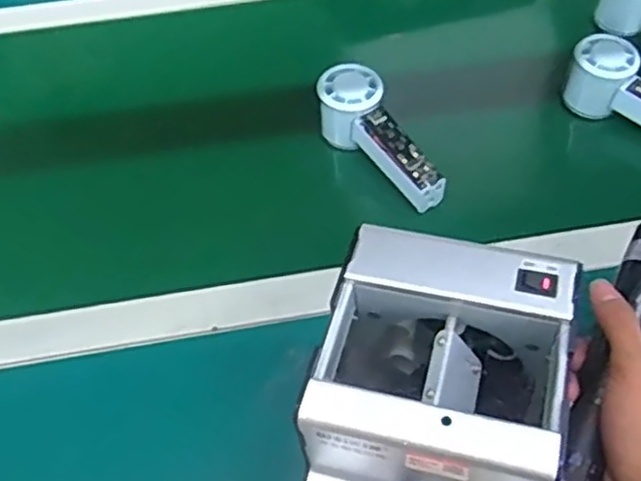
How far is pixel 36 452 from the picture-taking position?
0.56 m

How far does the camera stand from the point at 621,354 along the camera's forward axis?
0.41 meters

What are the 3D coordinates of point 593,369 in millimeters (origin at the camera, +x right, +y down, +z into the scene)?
(169, 80, 432)

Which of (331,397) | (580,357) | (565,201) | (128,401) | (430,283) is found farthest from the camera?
(565,201)

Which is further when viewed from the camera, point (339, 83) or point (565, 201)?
point (565, 201)

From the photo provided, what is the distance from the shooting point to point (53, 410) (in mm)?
551

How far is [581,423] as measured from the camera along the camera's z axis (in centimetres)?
42.3

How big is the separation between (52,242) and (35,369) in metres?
0.22

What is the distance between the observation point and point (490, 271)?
1.233ft

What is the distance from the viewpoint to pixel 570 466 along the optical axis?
41.8 cm

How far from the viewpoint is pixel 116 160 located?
71.2 centimetres

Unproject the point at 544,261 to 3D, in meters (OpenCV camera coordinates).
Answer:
(0.120, 0.011, 0.374)

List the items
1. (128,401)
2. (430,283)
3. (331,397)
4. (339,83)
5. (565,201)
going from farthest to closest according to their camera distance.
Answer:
(565,201), (339,83), (128,401), (430,283), (331,397)

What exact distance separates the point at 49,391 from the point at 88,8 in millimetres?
474

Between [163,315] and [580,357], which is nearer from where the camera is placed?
[580,357]

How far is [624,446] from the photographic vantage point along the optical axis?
15.39 inches

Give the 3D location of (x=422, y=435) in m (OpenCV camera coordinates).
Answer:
(0.047, 0.091, 0.329)

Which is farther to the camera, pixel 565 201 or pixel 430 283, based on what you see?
pixel 565 201

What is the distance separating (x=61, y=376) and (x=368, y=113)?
32.4cm

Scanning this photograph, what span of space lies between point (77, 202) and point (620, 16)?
0.58 m

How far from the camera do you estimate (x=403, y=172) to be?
0.59 metres

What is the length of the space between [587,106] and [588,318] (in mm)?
269

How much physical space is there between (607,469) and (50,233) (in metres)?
0.56
